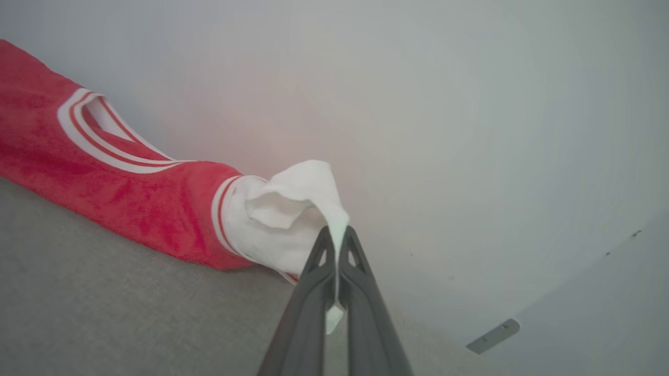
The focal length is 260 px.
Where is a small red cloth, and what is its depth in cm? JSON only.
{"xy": [75, 155], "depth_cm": 19.6}
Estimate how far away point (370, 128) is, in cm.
30.5
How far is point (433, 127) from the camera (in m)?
0.280
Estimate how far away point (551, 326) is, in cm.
37.5
